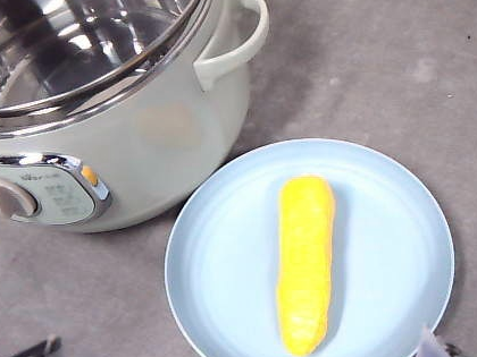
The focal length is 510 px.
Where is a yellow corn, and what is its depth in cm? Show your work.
Position in the image: (307, 196)
Edges: (301, 355), (308, 176)
Apparent span = √((308 - 301)² + (355 - 176)²) = 179 px
Physical span ≈ 12.7 cm
Depth = focal length × physical span / apparent span = 510 × 12.7 / 179 = 36.2 cm
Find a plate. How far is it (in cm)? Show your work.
Position in the image: (392, 268)
Edges: (165, 268), (453, 268)
Apparent span = 453 - 165 = 288 px
Physical span ≈ 20.0 cm
Depth = focal length × physical span / apparent span = 510 × 20.0 / 288 = 35.4 cm
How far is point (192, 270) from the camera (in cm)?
38.4
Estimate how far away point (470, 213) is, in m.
0.378
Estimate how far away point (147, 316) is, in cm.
38.4
